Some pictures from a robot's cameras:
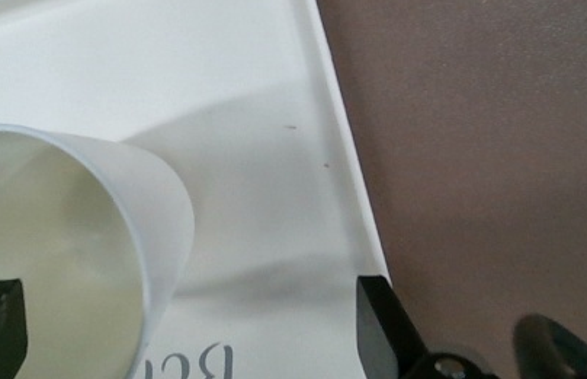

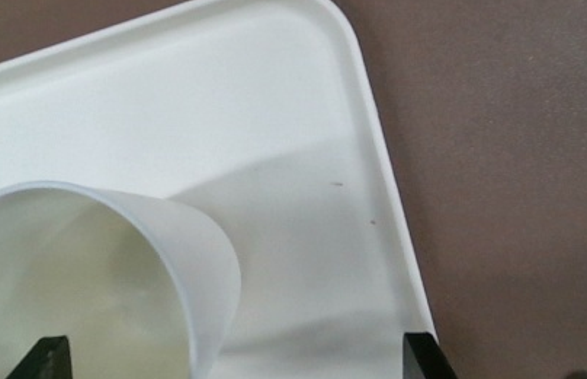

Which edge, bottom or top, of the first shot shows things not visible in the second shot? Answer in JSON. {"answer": "bottom"}
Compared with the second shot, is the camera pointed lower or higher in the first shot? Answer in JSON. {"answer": "lower"}
